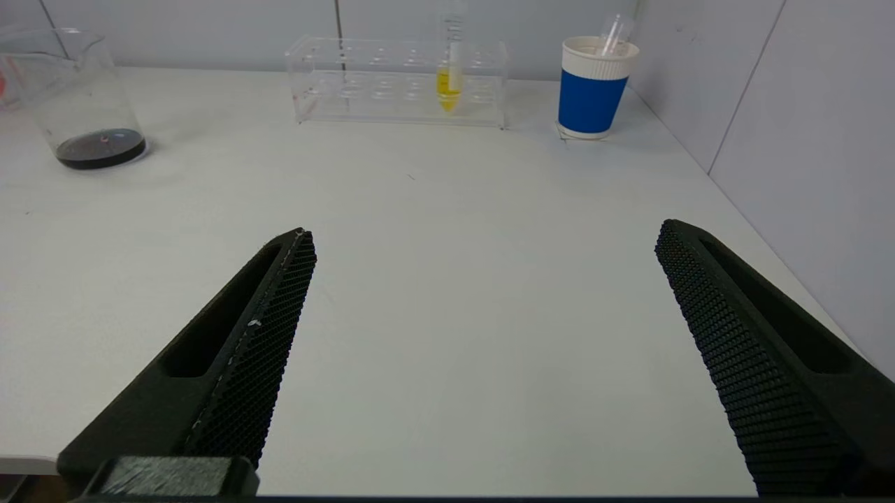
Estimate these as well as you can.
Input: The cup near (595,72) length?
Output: Approx. 11.0 centimeters.
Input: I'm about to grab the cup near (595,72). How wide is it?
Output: Approx. 6.3 centimeters.
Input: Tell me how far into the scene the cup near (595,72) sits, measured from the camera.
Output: Approx. 45.0 centimeters.
